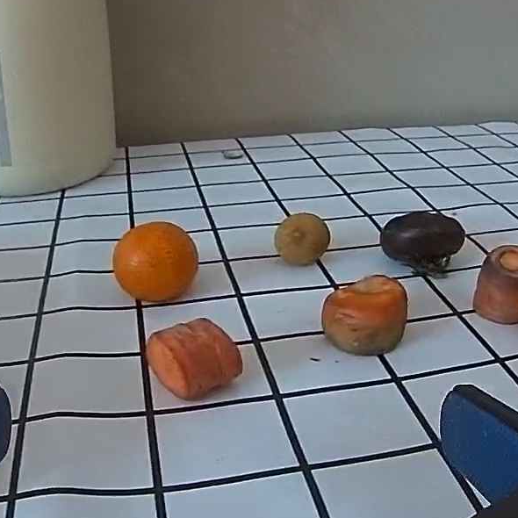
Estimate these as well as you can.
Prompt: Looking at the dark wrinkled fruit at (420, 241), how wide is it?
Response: I'd say 38 mm.

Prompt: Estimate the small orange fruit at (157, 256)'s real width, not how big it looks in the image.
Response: It measures about 41 mm.

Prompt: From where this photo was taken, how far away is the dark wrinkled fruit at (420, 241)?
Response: 323 mm or so.

